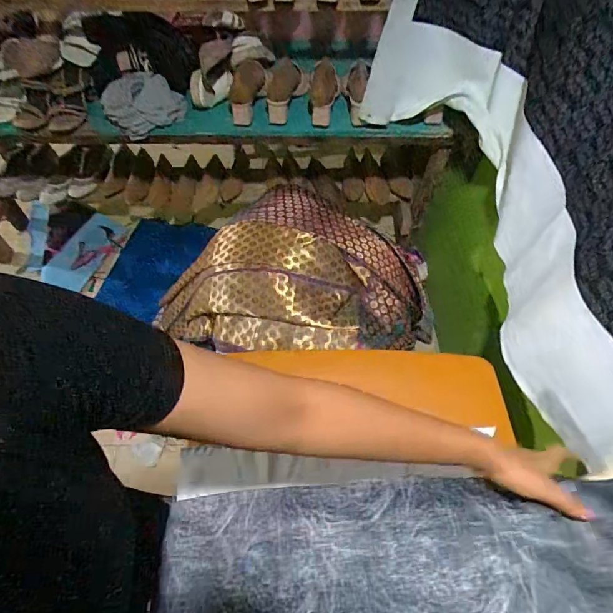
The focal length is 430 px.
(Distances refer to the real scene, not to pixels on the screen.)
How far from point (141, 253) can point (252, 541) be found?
161.1 cm

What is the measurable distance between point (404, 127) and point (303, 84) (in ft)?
0.990

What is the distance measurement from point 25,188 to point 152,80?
29.47 inches

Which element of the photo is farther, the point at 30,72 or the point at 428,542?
the point at 30,72

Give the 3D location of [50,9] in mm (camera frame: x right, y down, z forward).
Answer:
(-712, -824, 1180)

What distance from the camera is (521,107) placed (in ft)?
2.979

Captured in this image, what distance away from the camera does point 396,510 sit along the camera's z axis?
480 millimetres

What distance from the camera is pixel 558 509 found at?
1.420 feet

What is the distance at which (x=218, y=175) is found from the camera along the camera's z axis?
1.687 m

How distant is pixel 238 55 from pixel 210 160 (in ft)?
1.799

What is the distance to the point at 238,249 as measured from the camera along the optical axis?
987 millimetres

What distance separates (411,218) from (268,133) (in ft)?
2.039

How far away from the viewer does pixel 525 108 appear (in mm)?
885

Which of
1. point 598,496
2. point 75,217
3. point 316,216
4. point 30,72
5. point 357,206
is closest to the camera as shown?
point 598,496

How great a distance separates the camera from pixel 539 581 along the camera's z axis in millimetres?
404

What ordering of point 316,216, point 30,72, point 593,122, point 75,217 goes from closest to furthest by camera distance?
point 593,122 < point 316,216 < point 30,72 < point 75,217

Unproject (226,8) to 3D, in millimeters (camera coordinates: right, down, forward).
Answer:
(-210, -785, 1120)

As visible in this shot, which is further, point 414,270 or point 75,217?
point 75,217

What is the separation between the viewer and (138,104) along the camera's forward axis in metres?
1.121

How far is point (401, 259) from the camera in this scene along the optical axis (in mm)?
1119

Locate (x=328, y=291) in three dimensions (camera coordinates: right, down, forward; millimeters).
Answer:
(49, -34, 942)

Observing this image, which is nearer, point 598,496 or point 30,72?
point 598,496

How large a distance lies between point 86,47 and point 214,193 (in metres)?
0.576
